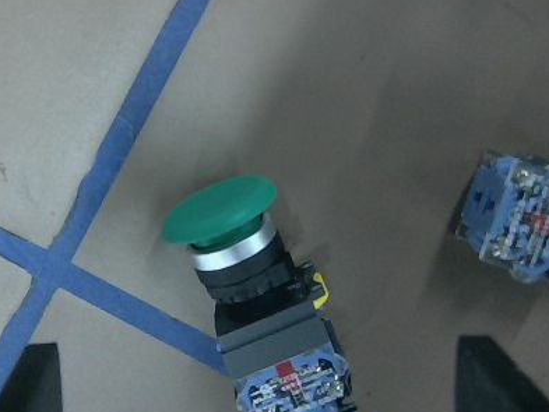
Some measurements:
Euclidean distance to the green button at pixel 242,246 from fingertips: 1.6 in
